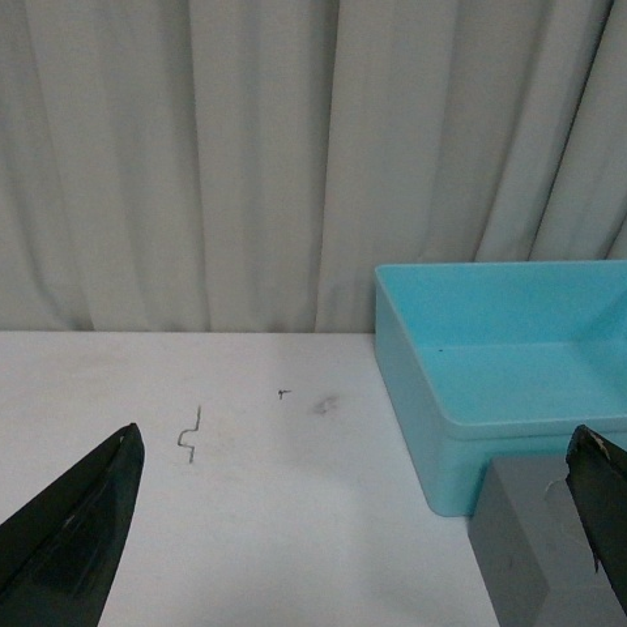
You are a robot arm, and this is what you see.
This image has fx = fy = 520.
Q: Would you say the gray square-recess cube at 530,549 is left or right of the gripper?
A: Right.
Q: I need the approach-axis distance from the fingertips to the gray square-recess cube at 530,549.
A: 105 mm.
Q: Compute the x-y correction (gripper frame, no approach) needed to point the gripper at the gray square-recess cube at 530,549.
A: 119 mm right, then 180 mm down.
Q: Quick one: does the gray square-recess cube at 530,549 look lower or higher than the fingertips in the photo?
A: Lower.
